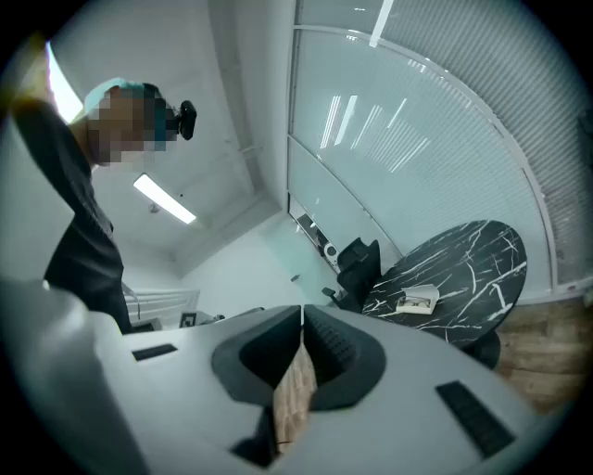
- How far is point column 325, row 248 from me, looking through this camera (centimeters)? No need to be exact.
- 263 centimeters
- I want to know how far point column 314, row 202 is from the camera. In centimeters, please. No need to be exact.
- 195 centimeters
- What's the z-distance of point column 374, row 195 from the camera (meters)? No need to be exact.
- 1.01 meters
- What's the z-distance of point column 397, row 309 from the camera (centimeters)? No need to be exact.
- 46 centimeters
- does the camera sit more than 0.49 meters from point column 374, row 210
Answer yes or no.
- yes
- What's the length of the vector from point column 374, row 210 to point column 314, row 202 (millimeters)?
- 978 millimeters
